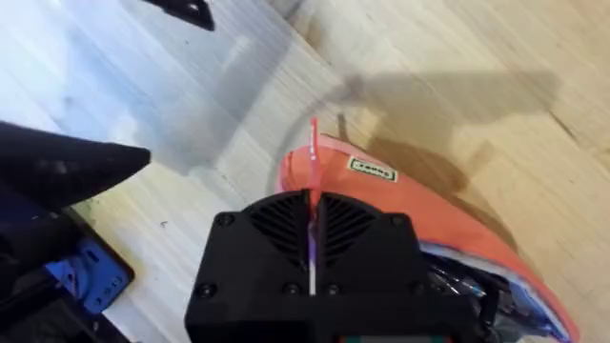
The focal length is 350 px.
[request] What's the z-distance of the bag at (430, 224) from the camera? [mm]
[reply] roughly 213 mm
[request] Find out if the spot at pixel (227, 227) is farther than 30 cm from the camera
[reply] nope
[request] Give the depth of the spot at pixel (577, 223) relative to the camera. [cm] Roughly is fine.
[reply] roughly 27 cm
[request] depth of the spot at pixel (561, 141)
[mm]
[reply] roughly 265 mm
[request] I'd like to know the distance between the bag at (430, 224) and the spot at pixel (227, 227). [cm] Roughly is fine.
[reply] roughly 12 cm
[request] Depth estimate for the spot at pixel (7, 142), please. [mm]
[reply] roughly 168 mm
